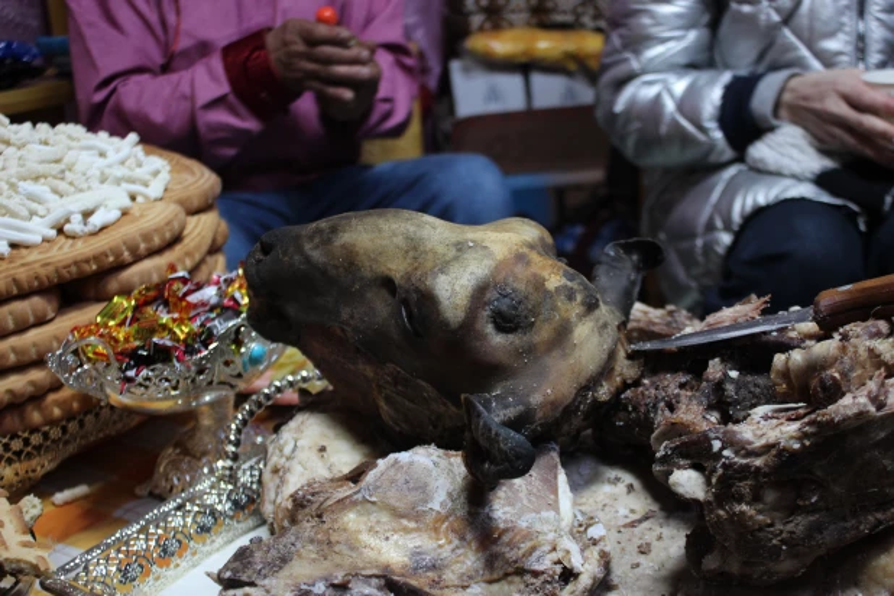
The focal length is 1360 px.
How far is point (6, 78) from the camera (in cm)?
116.7
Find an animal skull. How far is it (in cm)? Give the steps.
Position in the image: (452, 326)
Opposite edges: (246, 277), (619, 366)
Size in the image = sqrt((619 - 246)^2 + (366 - 277)^2) = 383 px
Actual size: about 25.2 cm
Depth = focal length * actual size / size in the image = 1360 * 25.2 / 383 = 89.5 cm
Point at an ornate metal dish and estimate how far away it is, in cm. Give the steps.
Position in the image: (171, 379)
Opposite edges: (64, 382), (281, 353)
Size in the image = sqrt((281 - 64)^2 + (382 - 353)^2) = 219 px
Actual size: about 16.8 cm
Depth = focal length * actual size / size in the image = 1360 * 16.8 / 219 = 104.3 cm
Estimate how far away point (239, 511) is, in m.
1.021
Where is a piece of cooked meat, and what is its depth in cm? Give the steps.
Position in the image: (313, 456)
Opposite edges: (262, 492), (360, 423)
Size in the image = sqrt((360 - 262)^2 + (492 - 423)^2) = 120 px
Actual size: about 8.7 cm
Depth = focal length * actual size / size in the image = 1360 * 8.7 / 120 = 98.6 cm
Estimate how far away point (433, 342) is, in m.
0.875
